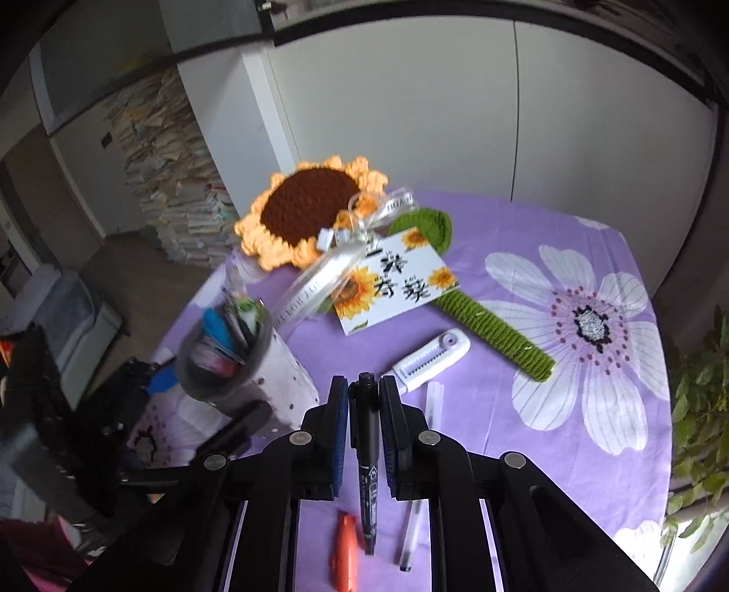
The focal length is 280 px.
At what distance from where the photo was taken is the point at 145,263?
155.0 centimetres

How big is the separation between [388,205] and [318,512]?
298mm

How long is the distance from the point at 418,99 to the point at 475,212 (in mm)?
302

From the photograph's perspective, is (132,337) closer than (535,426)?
No

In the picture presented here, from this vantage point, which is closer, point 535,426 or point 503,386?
point 535,426

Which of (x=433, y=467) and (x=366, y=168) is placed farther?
(x=366, y=168)

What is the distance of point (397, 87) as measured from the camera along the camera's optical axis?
1.480ft

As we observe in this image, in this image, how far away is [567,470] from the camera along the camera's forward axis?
0.139m

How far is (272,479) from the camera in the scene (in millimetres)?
58

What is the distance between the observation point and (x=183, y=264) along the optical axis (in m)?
1.394

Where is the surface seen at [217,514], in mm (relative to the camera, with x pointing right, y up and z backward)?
(-37, -53, -47)

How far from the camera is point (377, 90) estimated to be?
18.40 inches

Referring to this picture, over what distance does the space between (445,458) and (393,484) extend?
0.017 meters

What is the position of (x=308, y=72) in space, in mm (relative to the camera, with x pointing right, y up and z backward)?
(-122, 495, -468)

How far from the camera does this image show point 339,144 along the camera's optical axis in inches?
23.66

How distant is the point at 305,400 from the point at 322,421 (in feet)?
0.374

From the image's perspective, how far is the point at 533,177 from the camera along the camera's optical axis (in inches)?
19.24
